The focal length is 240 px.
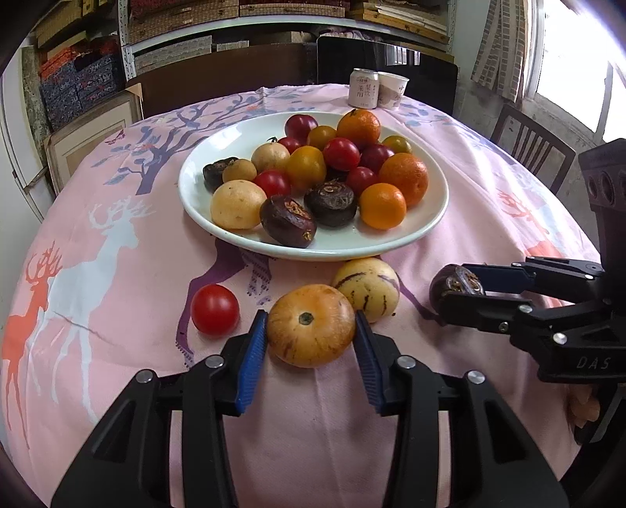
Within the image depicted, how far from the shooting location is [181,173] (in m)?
0.183

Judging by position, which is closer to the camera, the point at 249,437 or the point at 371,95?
the point at 249,437

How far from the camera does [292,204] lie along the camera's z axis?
0.158m

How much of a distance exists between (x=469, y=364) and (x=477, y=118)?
5.657ft

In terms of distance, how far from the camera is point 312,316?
4.26 inches

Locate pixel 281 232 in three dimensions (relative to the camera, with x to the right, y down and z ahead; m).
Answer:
(-0.017, -0.015, 0.147)

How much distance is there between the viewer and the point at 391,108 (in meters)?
0.444

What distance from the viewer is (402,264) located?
0.173 meters

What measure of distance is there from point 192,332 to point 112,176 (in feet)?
1.024

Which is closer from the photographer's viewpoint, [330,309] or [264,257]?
[330,309]

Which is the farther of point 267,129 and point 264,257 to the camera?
point 267,129

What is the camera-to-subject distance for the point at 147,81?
27.48 inches

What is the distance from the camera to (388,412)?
0.063 meters

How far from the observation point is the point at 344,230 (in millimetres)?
184

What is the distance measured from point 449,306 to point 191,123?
50.5 centimetres

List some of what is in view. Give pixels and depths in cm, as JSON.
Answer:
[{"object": "pink deer-print tablecloth", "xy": [117, 218], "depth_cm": 19.1}, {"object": "white oval fruit plate", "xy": [430, 218], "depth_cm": 16.7}]

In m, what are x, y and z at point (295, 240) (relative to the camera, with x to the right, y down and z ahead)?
(-0.009, -0.011, 0.150)

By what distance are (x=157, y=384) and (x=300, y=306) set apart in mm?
72
